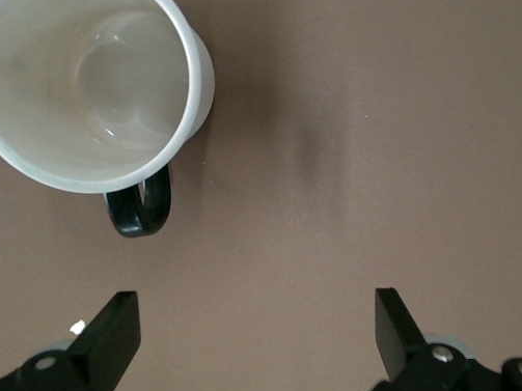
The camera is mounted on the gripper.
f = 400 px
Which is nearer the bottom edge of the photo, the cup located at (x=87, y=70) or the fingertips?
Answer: the fingertips
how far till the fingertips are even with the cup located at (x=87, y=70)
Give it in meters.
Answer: 0.092 meters
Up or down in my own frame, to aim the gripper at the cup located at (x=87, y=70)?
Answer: up
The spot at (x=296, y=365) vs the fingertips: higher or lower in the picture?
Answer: lower
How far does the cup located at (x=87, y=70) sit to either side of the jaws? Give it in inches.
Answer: 4.3 inches to the left
